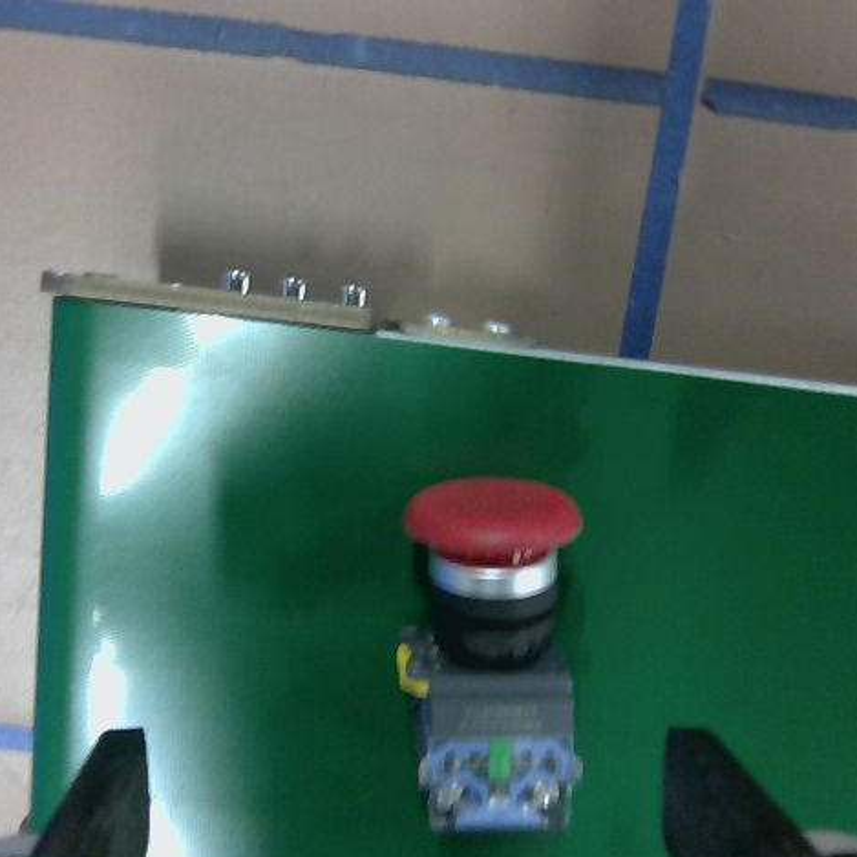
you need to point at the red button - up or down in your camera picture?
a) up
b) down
a
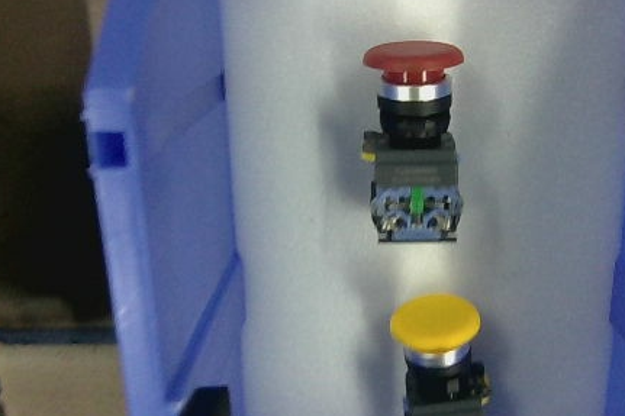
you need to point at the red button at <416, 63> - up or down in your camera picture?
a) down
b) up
b
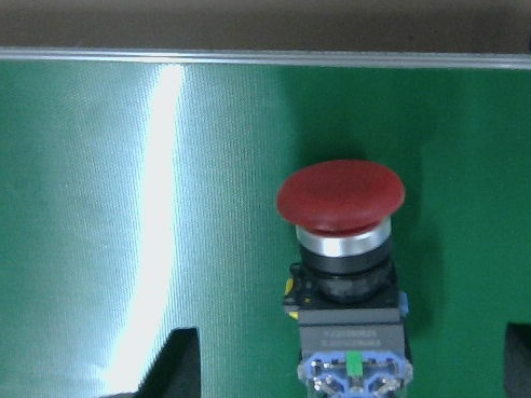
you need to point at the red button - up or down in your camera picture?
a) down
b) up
b
